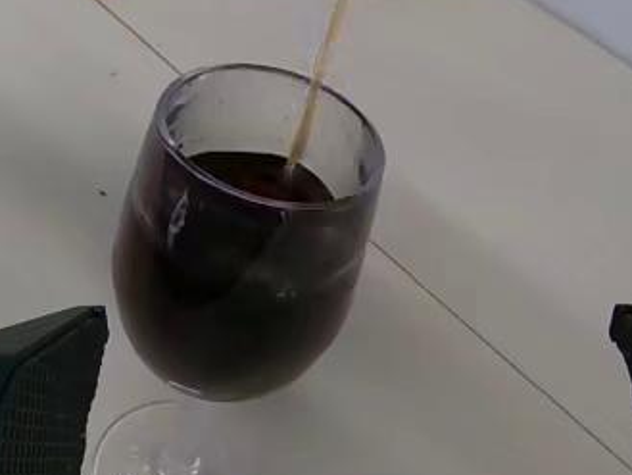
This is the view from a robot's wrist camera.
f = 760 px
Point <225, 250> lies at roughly 7.5 in from the camera.
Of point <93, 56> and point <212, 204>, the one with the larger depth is point <93, 56>.
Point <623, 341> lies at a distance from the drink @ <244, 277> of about 4.3 in.
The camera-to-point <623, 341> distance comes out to 4.0 in.
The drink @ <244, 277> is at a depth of 7.7 in.
